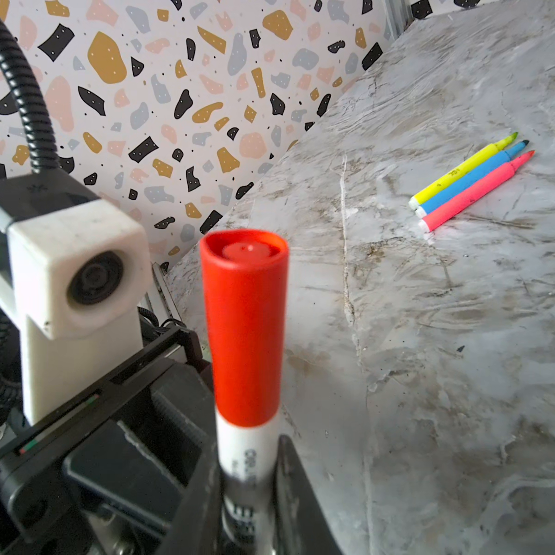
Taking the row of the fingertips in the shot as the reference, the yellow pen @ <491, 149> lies above it.
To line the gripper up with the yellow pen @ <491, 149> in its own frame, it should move 26 cm to the right and 5 cm up.
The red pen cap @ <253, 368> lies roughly 5 cm from the fingertips.
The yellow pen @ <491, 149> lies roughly 39 cm from the fingertips.
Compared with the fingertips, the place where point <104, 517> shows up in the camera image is lower.
